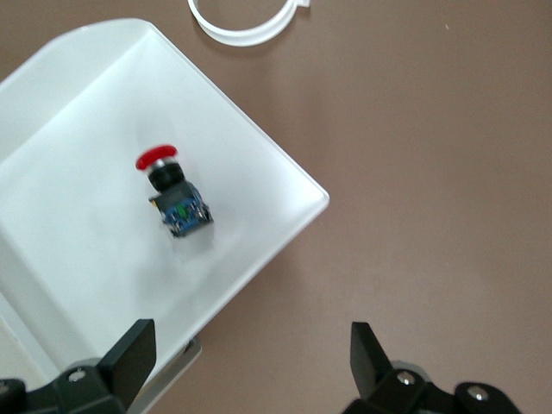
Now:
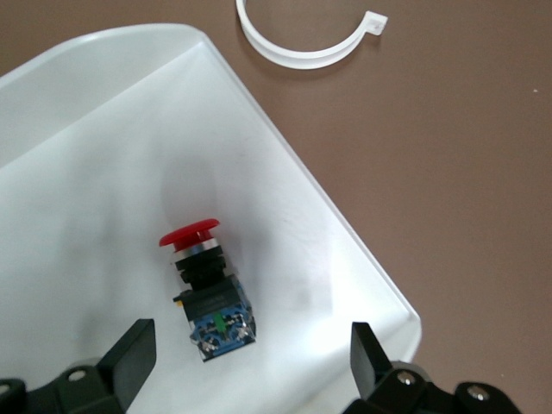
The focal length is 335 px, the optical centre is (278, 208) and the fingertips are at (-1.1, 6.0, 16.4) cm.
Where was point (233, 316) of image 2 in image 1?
[189, 205]
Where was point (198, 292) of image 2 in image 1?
[164, 193]
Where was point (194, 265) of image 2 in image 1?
[159, 175]
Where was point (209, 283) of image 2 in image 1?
[170, 185]
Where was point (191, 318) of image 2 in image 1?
[161, 210]
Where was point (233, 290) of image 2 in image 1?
[187, 187]
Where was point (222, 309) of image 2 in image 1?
[181, 201]
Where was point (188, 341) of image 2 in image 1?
[162, 225]
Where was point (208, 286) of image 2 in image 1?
[170, 188]
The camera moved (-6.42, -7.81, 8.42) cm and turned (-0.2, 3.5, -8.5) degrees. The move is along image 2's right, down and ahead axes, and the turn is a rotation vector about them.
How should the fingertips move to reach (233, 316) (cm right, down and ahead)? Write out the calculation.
In image 1: (189, 205)
Lens distortion: small
Without the rotation = (189, 205) rotated by (0.2, -3.5, 8.5) degrees = (168, 189)
Disparity in y = 189 − 316 = -127 px
Pixels from centre = 189 − 208 = -19 px
Depth = (focal length × move down − pixels from centre × move ahead) / disparity = (335 × (-7.81) − (-19) × 8.42) / (-127) = (-2616.35 − (-159.98)) / (-127) = -2456.37 / (-127) = 19.3 cm
Right of the camera = (x − centre x) × depth / focal length = (233 − 278) × 19.3 / 335 = -2.6 cm
Down from the camera = (y − centre y) × depth / focal length = (316 − 208) × 19.3 / 335 = 6.2 cm
Offset = (right, down, depth) − fingertips = (-2.6, 6.2, 19.3) − (-1.1, 6.0, 16.4) = (-1.5, 0.2, 2.9) cm
If I closed now, would that point be between the fingertips? no
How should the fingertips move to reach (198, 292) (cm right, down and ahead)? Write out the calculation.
In image 1: (164, 193)
Lens distortion: small
Without the rotation = (164, 193) rotated by (0.2, -3.5, 8.5) degrees = (144, 173)
Disparity in y = 173 − 292 = -119 px
Pixels from centre = 173 − 208 = -35 px
Depth = (focal length × move down − pixels from centre × move ahead) / disparity = (335 × (-7.81) − (-35) × 8.42) / (-119) = (-2616.35 − (-294.7)) / (-119) = -2321.65 / (-119) = 19.5 cm
Right of the camera = (x − centre x) × depth / focal length = (198 − 278) × 19.5 / 335 = -4.7 cm
Down from the camera = (y − centre y) × depth / focal length = (292 − 208) × 19.5 / 335 = 4.9 cm
Offset = (right, down, depth) − fingertips = (-4.7, 4.9, 19.5) − (-1.1, 6.0, 16.4) = (-3.6, -1.1, 3.1) cm
If I closed now, would that point be between the fingertips? no
